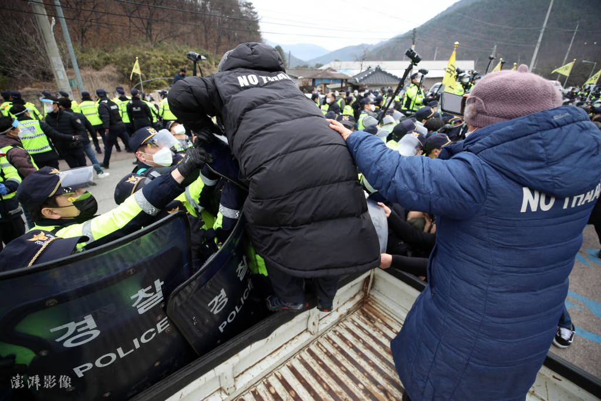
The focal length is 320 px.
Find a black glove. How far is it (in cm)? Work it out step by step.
Location: (193, 160)
Edges: (178, 171), (208, 152)
Size in pixels = sqrt((208 - 178)^2 + (171 - 152)^2) = 36 px
Real size: about 14.9 cm
Depth = focal length * real size / size in pixels = 320 * 14.9 / 36 = 132.4 cm
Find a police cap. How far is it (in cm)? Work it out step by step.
Location: (40, 188)
Edges: (20, 202), (60, 172)
Size in pixels = sqrt((60 - 20)^2 + (202 - 172)^2) = 50 px
Real size: about 22.6 cm
Depth = focal length * real size / size in pixels = 320 * 22.6 / 50 = 144.6 cm
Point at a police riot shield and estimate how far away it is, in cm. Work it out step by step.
Location: (219, 298)
Edges: (192, 346), (243, 219)
Size in pixels = sqrt((243 - 192)^2 + (346 - 219)^2) = 137 px
Real size: about 53.4 cm
Depth = focal length * real size / size in pixels = 320 * 53.4 / 137 = 124.7 cm
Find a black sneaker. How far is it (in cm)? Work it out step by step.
Location: (283, 305)
Edges: (266, 302), (307, 306)
Size in pixels = sqrt((307 - 266)^2 + (306 - 302)^2) = 41 px
Real size: about 19.7 cm
Depth = focal length * real size / size in pixels = 320 * 19.7 / 41 = 153.8 cm
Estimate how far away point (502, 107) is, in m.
0.965
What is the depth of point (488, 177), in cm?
92.8
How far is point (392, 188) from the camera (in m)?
0.988
